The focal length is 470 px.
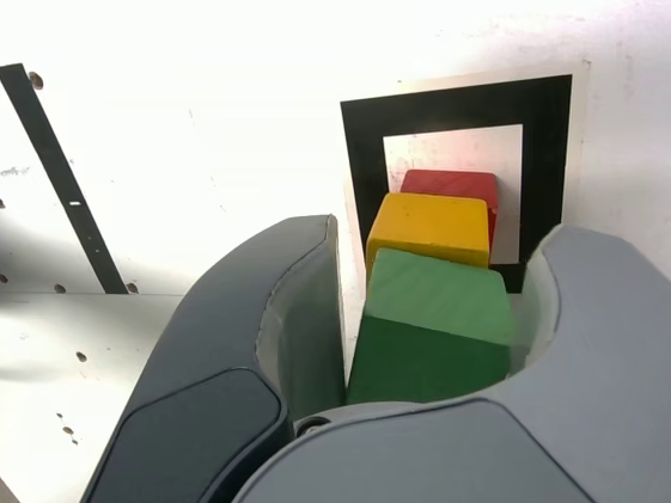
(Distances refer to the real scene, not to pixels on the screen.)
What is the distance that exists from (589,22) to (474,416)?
18.1cm

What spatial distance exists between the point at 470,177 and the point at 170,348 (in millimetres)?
171

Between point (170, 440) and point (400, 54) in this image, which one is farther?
point (400, 54)

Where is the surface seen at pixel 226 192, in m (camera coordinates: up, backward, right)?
(0.032, -0.259, -0.060)

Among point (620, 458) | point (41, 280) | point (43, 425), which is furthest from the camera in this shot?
point (43, 425)

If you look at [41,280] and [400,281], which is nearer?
[400,281]

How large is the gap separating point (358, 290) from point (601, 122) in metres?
0.144

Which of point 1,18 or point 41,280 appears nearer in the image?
point 1,18

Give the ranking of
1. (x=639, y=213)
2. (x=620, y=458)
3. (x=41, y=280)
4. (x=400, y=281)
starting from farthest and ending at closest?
(x=41, y=280), (x=639, y=213), (x=400, y=281), (x=620, y=458)

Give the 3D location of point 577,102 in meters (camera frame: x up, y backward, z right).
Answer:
(0.062, -0.194, 0.100)

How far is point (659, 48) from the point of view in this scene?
17.9 centimetres

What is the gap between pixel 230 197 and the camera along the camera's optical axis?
25.9 centimetres

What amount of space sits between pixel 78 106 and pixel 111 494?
25.0 centimetres

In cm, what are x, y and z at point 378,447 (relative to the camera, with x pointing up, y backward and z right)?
(-2.5, -5.8, 0.5)

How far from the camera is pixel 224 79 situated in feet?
0.744

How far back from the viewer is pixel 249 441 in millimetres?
65

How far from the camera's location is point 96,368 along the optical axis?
0.371m

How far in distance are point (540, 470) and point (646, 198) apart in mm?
196

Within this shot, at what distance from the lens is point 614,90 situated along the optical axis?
7.44 inches

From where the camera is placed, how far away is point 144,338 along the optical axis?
33.8 centimetres

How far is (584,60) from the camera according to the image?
0.187 m

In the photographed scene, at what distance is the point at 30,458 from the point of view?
0.484 metres

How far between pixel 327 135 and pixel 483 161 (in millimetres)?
75
